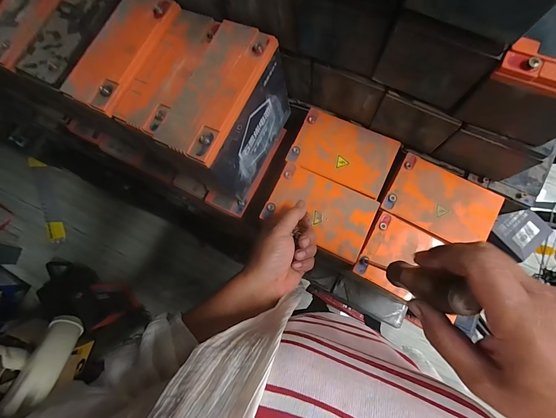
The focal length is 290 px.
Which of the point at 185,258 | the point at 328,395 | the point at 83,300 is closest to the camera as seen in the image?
the point at 328,395

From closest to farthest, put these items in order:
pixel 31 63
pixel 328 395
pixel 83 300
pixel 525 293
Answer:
pixel 525 293 < pixel 328 395 < pixel 31 63 < pixel 83 300

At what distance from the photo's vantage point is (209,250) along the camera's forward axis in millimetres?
1370

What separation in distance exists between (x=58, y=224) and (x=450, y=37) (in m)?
1.884

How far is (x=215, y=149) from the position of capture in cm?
33.7

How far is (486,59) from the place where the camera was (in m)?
0.265

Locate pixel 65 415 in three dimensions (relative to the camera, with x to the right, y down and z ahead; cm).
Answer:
(-16.3, 15.8, 21.9)

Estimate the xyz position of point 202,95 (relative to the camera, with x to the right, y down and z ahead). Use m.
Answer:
(-0.092, -0.138, 0.347)

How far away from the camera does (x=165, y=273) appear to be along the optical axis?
4.563ft

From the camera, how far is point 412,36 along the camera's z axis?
279 millimetres

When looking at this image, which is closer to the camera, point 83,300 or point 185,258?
point 83,300

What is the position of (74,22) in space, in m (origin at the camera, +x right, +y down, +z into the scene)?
(-0.277, -0.253, 0.390)

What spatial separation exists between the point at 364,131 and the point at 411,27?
0.183m

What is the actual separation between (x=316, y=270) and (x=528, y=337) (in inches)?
17.86

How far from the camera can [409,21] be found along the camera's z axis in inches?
10.40

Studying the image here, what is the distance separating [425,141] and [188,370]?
1.357ft

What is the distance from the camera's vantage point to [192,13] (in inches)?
15.50

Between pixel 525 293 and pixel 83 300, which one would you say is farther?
pixel 83 300

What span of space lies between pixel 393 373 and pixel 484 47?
0.954 feet

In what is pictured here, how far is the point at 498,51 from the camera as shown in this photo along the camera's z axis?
0.841ft

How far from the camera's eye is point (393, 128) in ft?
1.390

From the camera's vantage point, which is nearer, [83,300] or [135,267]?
[83,300]

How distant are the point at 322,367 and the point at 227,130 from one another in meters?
0.264
